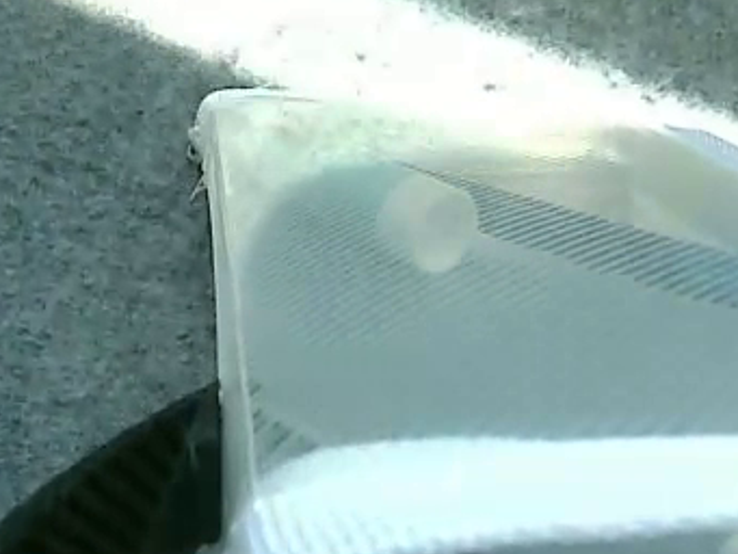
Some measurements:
The spot at (143, 351) appears at a camera distance of 28cm.
The depth at the spot at (262, 511) is 10cm.
From the camera's viewpoint, the closer of the spot at (154, 135) and the spot at (169, 503) is the spot at (169, 503).
From the lens, the spot at (35, 66) is about 27cm away.
Seen from the camera, the spot at (156, 89) lies at a depth of 28cm.
The distance of the spot at (169, 503) from the spot at (176, 364) is about 17cm.
The Euclidean distance from the spot at (262, 511) to the spot at (154, 135) measures 20cm.
